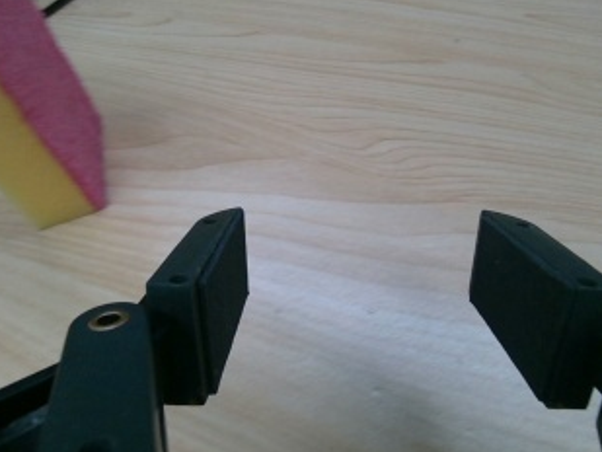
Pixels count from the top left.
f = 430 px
Prompt: Based on this photo, what's the distance between pixel (4, 324) and the sponge seen at (10, 100)?
Options: 0.035 meters | 0.054 meters | 0.023 meters | 0.082 meters
Response: 0.082 meters

Prompt: Based on this photo, what's the distance between pixel (82, 353) and pixel (263, 380)?
Options: 0.798 meters | 0.089 meters | 0.185 meters | 0.384 meters
Response: 0.089 meters

Prompt: Based on this photo, what's the distance between pixel (112, 228) and pixel (135, 365)?
Options: 0.141 meters | 0.204 meters
Response: 0.141 meters

Prompt: Based on this photo, what's the distance between pixel (203, 158) and pixel (76, 57)?
Options: 0.087 meters | 0.205 meters | 0.134 meters
Response: 0.134 meters

Prompt: Please identify which of the sponge seen at (10, 100) and pixel (135, 365) is nearest the camera.
Options: the sponge seen at (10, 100) | pixel (135, 365)
Response: pixel (135, 365)

Prompt: how far away is pixel (203, 158) from the camera in this shot
Options: 0.143 meters | 0.294 meters | 0.205 meters | 0.421 meters
Response: 0.205 meters

Prompt: nearer the camera? pixel (82, 353) or pixel (76, 57)
Options: pixel (76, 57) | pixel (82, 353)
Response: pixel (82, 353)

Prompt: From where this photo was taken, how far away is pixel (4, 324)?
Options: 0.288 meters | 0.093 meters | 0.163 meters
Response: 0.163 meters

